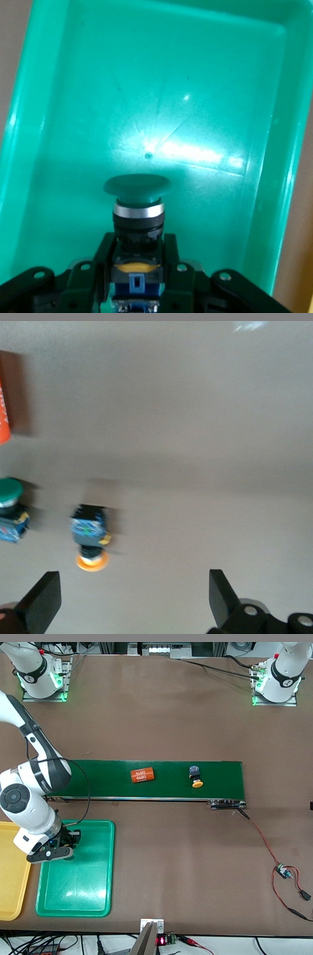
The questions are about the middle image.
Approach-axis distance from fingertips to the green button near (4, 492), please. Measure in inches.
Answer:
4.8
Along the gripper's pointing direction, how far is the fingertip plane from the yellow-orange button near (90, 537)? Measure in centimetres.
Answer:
12.6
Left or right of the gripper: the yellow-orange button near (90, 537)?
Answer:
left
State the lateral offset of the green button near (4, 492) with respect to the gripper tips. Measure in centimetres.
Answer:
left by 15.6
